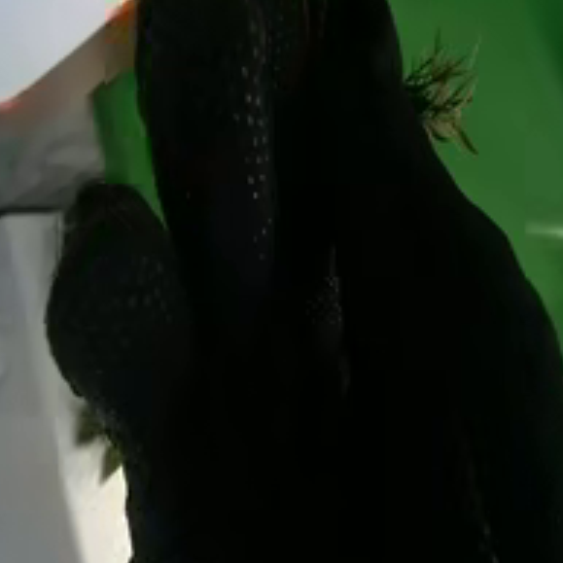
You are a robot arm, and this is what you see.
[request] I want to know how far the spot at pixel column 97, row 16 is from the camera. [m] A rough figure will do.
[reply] That's 0.34 m.
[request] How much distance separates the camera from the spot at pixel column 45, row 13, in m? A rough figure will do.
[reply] It's roughly 0.31 m from the lens.
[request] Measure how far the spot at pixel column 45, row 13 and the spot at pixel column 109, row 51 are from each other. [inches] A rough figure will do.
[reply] approx 3 in
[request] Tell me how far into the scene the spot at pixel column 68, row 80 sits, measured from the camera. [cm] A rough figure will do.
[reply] Maybe 39 cm.
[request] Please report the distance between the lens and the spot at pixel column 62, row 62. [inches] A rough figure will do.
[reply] It's about 14 in away.
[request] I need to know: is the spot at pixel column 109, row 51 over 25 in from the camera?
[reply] No.
